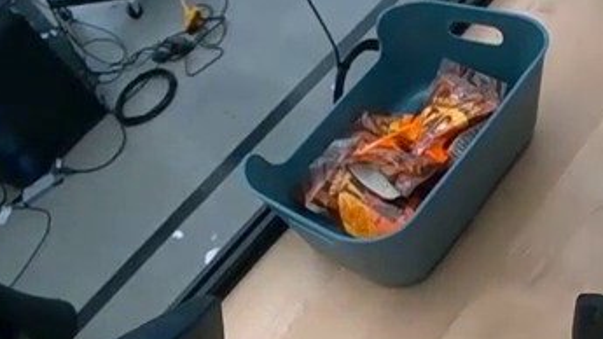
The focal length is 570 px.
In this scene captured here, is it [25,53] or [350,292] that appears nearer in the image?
[350,292]

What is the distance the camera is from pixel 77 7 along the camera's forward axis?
328.8 centimetres

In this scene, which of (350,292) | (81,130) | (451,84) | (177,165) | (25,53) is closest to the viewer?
(350,292)

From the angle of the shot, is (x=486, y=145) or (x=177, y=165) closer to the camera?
(x=486, y=145)

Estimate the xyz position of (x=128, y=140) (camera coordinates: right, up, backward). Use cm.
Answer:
(-67.1, 10.6, -228.5)

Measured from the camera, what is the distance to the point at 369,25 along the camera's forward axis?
2175 mm

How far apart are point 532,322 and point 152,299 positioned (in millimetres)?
1495

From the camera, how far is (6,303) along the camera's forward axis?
62.35 inches

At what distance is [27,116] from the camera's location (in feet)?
7.49

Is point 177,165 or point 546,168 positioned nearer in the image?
point 546,168

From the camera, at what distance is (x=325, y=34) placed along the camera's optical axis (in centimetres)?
223.3

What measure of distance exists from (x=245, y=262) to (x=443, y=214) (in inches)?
6.66

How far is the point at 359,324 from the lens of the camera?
373 millimetres

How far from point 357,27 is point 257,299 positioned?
1.90 meters

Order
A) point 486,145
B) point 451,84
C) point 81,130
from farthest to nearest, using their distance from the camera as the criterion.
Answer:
point 81,130 > point 451,84 > point 486,145

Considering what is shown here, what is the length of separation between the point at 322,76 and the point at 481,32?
1.57 m

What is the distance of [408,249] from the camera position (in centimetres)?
33.4

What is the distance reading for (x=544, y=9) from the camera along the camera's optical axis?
505 mm

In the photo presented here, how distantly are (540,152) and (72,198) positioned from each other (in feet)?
6.75

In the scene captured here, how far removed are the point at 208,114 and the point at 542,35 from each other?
1890 millimetres

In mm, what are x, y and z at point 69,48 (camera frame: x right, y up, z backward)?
(-958, 496, -2476)

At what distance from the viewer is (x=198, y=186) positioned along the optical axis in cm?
193.7

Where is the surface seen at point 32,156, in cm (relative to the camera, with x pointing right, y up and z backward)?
(-106.4, 4.5, -233.4)
